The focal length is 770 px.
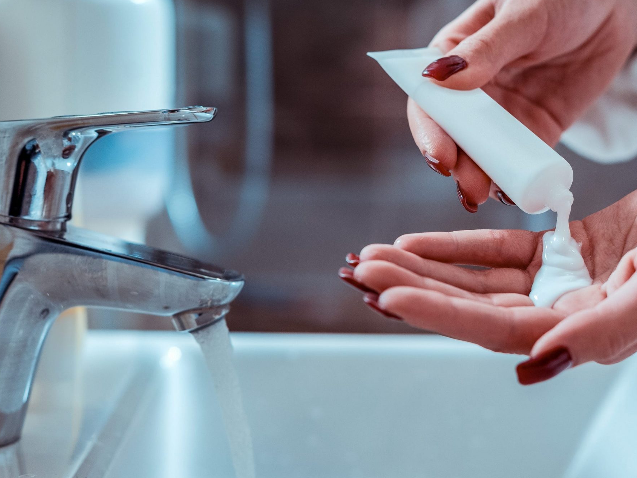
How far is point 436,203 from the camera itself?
139 centimetres

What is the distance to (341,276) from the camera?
0.30 metres

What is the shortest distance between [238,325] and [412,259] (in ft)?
3.33

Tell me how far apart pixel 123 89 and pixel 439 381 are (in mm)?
313

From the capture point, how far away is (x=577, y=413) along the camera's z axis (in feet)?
1.81

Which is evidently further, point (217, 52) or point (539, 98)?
point (217, 52)

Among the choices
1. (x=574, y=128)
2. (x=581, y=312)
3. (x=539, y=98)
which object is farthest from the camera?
(x=574, y=128)

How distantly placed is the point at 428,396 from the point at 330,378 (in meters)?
0.07

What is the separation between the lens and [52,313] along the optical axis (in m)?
0.38

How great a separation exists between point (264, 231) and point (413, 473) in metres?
0.89

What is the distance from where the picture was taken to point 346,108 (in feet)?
4.49

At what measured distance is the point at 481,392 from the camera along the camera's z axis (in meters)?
0.56

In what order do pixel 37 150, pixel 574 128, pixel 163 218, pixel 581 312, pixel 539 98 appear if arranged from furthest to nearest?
1. pixel 163 218
2. pixel 574 128
3. pixel 539 98
4. pixel 37 150
5. pixel 581 312

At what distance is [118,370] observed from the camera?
523 millimetres

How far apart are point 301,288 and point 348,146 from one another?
0.27m

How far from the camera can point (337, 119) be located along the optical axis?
4.50 ft

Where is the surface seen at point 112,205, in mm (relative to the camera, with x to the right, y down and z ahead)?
(-176, -28, 650)

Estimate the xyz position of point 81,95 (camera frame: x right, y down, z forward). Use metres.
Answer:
(-0.17, -0.10, 0.55)

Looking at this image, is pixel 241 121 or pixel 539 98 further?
pixel 241 121

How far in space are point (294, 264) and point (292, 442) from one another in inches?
33.7

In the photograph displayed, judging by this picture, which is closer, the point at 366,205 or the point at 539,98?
the point at 539,98

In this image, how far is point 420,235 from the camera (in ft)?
1.12

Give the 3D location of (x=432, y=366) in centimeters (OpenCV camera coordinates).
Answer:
(8, 9, 57)
